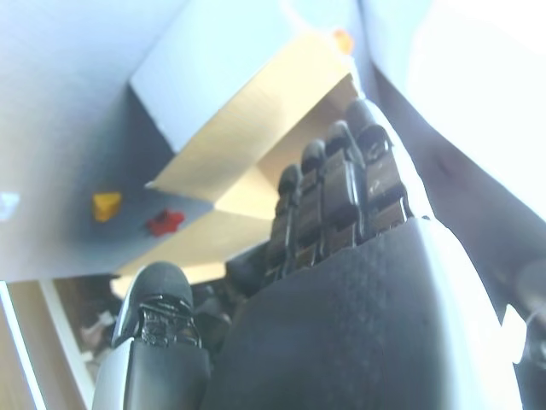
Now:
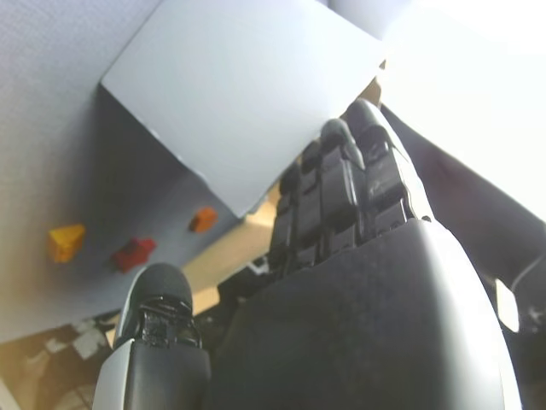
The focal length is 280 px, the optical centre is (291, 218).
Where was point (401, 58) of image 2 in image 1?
[428, 62]
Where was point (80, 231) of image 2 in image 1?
[117, 198]
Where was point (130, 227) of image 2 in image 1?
[161, 200]
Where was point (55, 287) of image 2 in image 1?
[99, 240]
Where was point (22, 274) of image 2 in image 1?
[72, 226]
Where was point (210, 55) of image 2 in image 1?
[207, 64]
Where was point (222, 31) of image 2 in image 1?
[219, 42]
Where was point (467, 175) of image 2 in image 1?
[498, 190]
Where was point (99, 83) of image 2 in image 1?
[127, 81]
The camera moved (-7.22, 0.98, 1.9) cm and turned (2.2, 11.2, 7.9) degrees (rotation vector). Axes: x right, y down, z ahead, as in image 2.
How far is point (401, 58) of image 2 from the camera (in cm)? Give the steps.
In image 1: (428, 62)
Lens distortion: small
Without the rotation = (428, 62) rotated by (-2.2, -11.2, -7.9) degrees = (344, 73)
Shift in x = 344 - 401 = -57 px
Pixels from centre = 344 - 291 = 53 px
Depth = (focal length · move right - pixels from centre · move ahead) / shift = (280 · (-7.22) - 53 · 1.9) / (-57) = (-2021.6 - 100.7) / (-57) = -2122.3 / (-57) = 37.2 cm
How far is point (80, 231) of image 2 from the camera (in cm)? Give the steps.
In image 1: (117, 198)
Lens distortion: small
Without the rotation = (117, 198) rotated by (-2.2, -11.2, -7.9) degrees = (29, 239)
Shift in x = 29 - 80 = -51 px
Pixels from centre = 29 - 291 = -262 px
Depth = (focal length · move right - pixels from centre · move ahead) / shift = (280 · (-7.22) - (-262) · 1.9) / (-51) = (-2021.6 - (-497.8)) / (-51) = -1523.8 / (-51) = 29.9 cm
